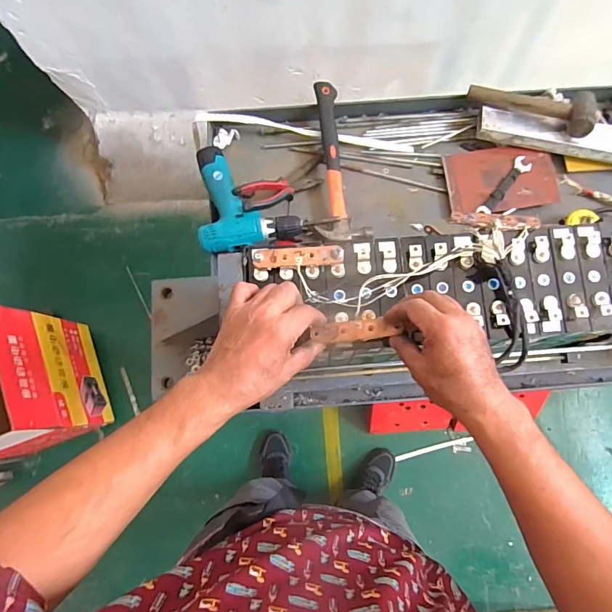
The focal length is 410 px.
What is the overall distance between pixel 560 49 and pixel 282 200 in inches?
42.43

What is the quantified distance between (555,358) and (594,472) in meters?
1.041

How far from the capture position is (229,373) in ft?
1.242

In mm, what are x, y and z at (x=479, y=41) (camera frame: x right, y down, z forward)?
(505, -749, 1217)

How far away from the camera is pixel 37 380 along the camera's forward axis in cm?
111.3

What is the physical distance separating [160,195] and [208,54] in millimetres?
523

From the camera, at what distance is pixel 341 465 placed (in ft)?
4.374

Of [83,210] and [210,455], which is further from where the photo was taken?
[83,210]

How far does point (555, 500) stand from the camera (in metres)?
0.312

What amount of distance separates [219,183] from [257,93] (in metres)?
0.751

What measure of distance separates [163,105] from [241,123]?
73.8cm

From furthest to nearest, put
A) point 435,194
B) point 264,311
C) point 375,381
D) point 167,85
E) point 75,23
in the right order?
point 167,85 → point 75,23 → point 435,194 → point 375,381 → point 264,311

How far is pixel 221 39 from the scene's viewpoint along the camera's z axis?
47.66 inches

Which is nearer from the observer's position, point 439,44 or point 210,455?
point 439,44

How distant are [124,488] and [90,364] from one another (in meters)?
1.185

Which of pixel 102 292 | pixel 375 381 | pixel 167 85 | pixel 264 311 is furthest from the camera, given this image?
pixel 102 292

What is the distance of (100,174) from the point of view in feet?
5.374

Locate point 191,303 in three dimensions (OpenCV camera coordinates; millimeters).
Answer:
(-189, 1, 694)

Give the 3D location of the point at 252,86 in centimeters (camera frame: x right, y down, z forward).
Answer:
(-16.2, -67.9, 135.7)

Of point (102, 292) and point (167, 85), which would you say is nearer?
point (167, 85)

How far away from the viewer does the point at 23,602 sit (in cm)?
25.7

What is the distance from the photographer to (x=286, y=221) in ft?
2.490

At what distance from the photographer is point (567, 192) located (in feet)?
2.715
